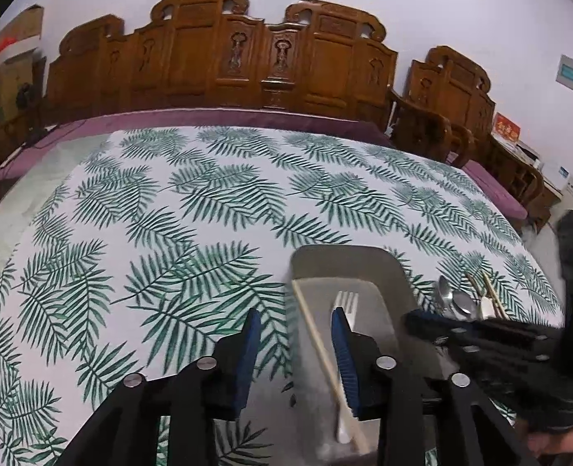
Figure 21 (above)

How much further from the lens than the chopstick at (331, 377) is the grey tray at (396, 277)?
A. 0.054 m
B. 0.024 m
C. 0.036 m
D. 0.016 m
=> A.
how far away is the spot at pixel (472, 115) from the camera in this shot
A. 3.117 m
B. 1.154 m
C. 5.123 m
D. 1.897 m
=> B.
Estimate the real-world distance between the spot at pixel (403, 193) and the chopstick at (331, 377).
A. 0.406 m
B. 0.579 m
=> A.
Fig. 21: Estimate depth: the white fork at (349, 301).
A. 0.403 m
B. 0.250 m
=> B.
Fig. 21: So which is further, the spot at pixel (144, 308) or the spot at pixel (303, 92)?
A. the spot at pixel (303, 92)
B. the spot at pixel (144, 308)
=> A.
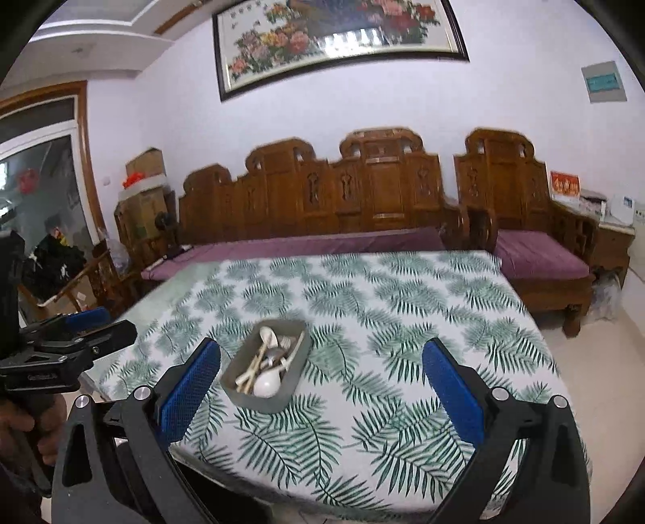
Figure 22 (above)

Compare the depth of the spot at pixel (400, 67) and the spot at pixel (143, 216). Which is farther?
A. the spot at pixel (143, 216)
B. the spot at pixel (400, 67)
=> A.
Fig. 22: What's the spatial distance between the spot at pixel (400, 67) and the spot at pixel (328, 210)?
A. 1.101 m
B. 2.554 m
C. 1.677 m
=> A.
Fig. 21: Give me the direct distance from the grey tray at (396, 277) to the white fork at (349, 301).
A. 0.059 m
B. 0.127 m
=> A.
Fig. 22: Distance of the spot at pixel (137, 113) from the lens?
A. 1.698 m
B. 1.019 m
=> A.
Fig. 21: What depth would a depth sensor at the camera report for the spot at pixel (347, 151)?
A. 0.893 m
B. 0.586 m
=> B.
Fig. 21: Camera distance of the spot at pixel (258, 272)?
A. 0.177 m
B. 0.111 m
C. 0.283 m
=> C.
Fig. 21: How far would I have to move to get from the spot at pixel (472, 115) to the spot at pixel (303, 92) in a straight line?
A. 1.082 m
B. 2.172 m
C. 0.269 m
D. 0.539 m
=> A.
